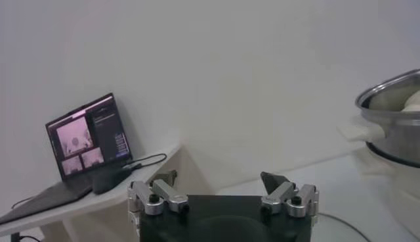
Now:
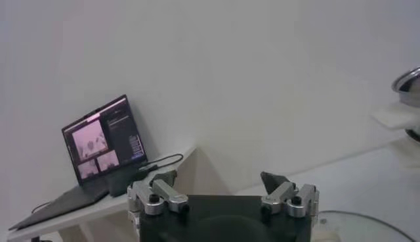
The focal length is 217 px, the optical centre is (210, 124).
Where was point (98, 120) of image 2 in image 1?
[83, 116]
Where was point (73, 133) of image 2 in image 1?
[58, 129]
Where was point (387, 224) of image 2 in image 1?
[347, 223]
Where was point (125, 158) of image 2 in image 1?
[110, 155]
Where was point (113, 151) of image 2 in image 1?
[98, 148]
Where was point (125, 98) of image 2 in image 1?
[112, 96]
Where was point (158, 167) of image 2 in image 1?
[142, 166]
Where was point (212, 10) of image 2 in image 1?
[200, 15]
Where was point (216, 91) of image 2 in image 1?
[202, 93]
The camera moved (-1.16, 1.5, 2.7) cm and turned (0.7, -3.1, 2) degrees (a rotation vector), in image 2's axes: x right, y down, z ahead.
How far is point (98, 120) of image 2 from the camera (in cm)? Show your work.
Match in image 1: (83, 116)
Lens distortion: small
Corrected for the turn = (83, 116) rotated by (-0.7, 3.1, -2) degrees = (98, 123)
Disparity in y = 123 - 120 = 3 px, too small to triangulate
Depth ≈ 85.1 cm
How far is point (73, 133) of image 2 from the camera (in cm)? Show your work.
Match in image 1: (58, 129)
Lens distortion: small
Corrected for the turn = (58, 129) rotated by (-0.7, 3.1, -2) degrees = (75, 136)
Disparity in y = 136 - 133 = 3 px, too small to triangulate
Depth ≈ 90.0 cm
